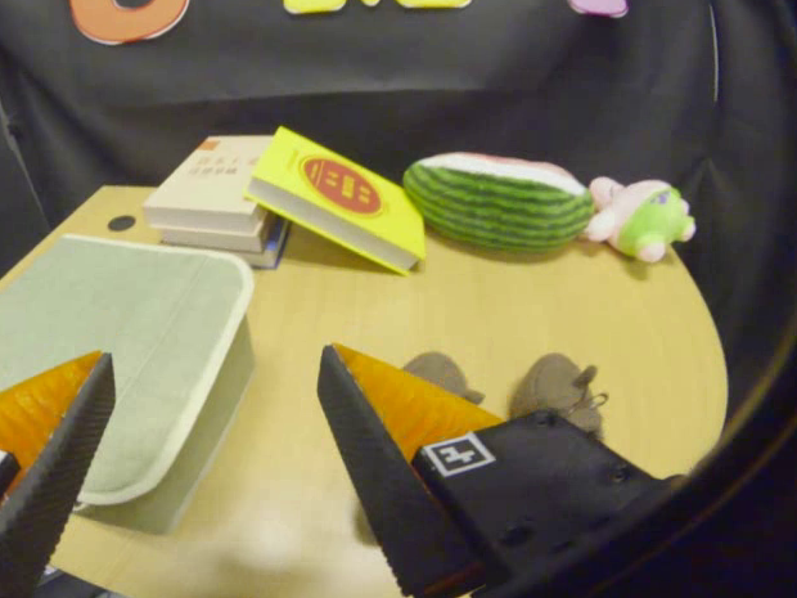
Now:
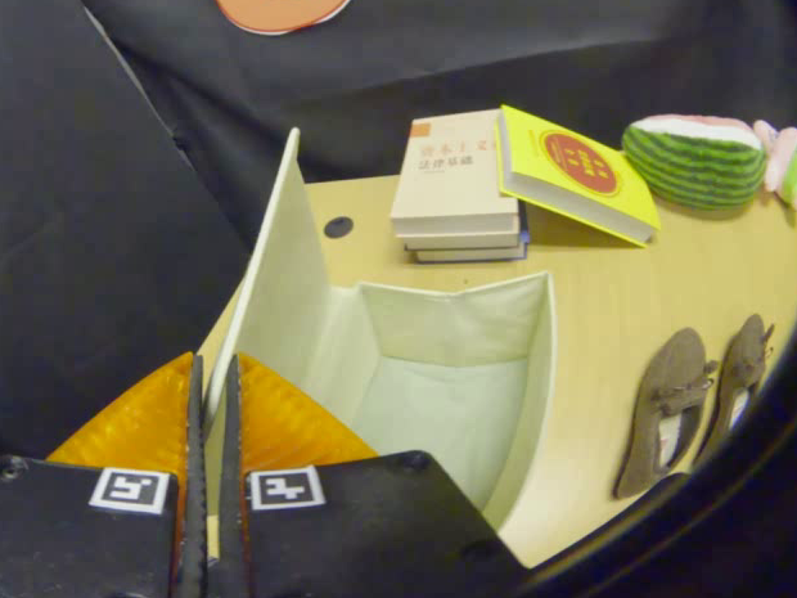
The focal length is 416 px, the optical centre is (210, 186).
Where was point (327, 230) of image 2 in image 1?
[110, 224]
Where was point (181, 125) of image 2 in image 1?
[18, 114]
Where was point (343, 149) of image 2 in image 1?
[157, 160]
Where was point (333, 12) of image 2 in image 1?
[161, 30]
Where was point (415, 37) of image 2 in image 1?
[227, 62]
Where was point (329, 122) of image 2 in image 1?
[137, 130]
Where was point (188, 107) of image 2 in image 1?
[23, 99]
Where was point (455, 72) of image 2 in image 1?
[259, 98]
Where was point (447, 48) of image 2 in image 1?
[256, 74]
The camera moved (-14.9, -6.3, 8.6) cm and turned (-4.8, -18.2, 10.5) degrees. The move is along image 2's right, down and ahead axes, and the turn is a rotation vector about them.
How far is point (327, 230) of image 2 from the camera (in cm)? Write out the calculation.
Same point in image 1: (110, 224)
Lens distortion: too large to triangulate
Estimated depth ~ 74.3 cm
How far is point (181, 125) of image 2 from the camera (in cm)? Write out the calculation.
Same point in image 1: (18, 114)
Lens distortion: too large to triangulate
Estimated depth ~ 99.5 cm
